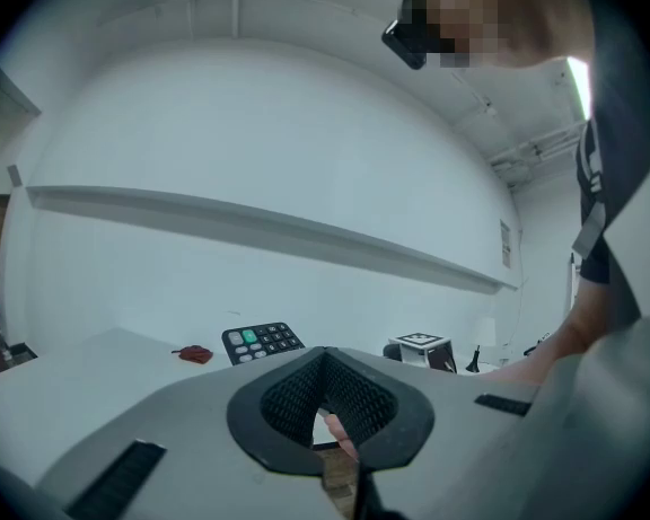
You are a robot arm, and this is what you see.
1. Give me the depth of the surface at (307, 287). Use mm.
Close to 799 millimetres.
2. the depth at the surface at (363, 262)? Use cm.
Estimated at 89.0 centimetres.
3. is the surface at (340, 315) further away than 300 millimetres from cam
yes
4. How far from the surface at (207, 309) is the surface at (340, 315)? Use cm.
They're about 64.3 centimetres apart.
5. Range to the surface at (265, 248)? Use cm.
74.7 centimetres from the camera.
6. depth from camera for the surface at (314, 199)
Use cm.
That's 68.1 centimetres.
